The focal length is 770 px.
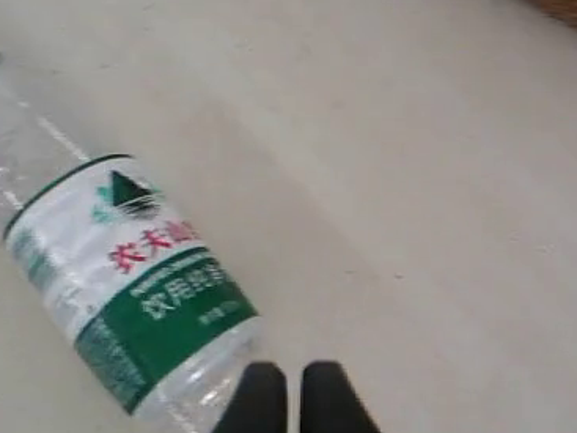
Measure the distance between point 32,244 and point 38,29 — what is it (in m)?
0.148

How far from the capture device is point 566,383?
34.0cm

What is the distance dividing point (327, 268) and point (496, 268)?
0.254 feet

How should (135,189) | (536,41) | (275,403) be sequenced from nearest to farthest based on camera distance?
(275,403), (135,189), (536,41)

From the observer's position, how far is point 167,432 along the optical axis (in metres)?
0.342

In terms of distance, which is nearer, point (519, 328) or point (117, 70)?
point (519, 328)

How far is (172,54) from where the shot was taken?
395 mm

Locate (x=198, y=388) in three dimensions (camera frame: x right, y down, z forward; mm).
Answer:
(-33, 64, 292)

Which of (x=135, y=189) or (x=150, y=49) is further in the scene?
(x=150, y=49)

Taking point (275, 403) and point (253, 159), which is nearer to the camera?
point (275, 403)

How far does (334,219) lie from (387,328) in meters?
0.057

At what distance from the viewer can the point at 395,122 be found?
379mm

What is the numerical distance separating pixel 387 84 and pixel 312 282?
4.21 inches

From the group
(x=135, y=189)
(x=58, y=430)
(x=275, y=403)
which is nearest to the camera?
(x=275, y=403)

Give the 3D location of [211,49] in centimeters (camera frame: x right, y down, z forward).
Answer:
(-3.9, -8.5, 39.5)

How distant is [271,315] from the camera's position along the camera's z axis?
0.355m

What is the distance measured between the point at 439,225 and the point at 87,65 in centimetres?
19.4

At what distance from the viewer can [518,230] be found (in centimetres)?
36.0

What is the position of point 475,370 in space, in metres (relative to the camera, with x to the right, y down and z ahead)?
(0.083, 0.068, 0.344)

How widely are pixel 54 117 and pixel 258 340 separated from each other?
0.144m

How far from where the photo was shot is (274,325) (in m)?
0.354

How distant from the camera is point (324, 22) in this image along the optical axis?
0.395 m

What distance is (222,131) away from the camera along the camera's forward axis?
382 millimetres
